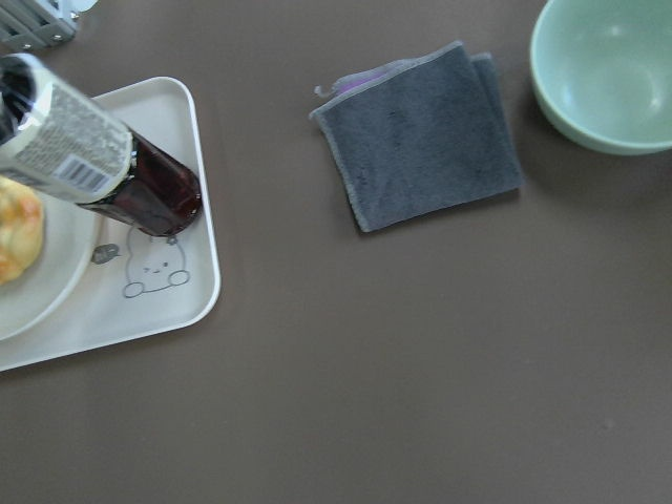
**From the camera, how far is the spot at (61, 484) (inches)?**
15.2 in.

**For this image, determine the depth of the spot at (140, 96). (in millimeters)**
436 mm.

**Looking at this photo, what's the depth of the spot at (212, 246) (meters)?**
0.384 m.

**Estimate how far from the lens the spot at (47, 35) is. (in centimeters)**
45.6 cm.

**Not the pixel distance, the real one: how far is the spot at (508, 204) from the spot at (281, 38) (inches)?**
9.4 in.

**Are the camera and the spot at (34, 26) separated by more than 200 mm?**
Yep.

